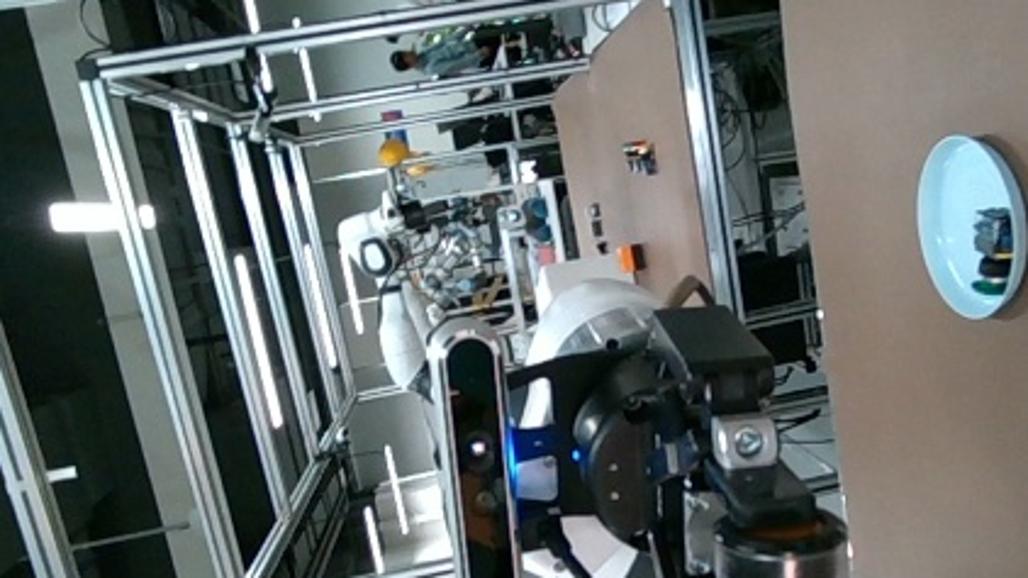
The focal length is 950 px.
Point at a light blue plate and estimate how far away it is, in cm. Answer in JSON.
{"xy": [965, 181], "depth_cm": 93.4}
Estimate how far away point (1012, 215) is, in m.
0.854
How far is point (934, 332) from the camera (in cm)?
108.9
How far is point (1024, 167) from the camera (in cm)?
85.2
